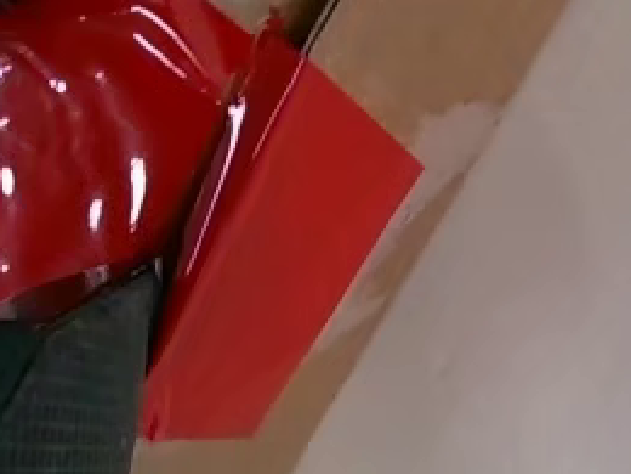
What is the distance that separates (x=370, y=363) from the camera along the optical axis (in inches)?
6.70

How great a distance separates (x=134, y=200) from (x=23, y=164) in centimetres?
1.3

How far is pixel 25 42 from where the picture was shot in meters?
0.105

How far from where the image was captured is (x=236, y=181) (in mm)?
105

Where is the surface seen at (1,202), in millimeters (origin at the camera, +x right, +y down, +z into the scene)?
(-32, -4, 105)

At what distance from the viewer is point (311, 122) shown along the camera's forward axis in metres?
0.109

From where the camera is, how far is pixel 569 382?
0.151m

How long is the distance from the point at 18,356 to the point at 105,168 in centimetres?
3.0

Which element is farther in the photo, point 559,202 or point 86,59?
point 559,202

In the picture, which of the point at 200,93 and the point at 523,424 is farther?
the point at 523,424

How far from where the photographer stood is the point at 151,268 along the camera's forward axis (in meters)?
0.103

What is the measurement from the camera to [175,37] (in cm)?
10.3

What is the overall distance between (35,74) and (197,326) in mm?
32

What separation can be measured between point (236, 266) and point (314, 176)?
0.014 metres

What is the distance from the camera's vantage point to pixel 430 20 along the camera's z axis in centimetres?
12.0

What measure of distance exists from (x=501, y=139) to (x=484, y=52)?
27mm

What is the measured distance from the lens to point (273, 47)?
104 mm

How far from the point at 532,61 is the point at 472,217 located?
0.028 metres

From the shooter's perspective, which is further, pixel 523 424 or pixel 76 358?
pixel 523 424

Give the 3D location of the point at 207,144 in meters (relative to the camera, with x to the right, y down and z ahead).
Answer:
(-0.011, -0.010, 0.105)

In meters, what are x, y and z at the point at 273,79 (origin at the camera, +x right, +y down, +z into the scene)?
(-0.004, -0.017, 0.104)
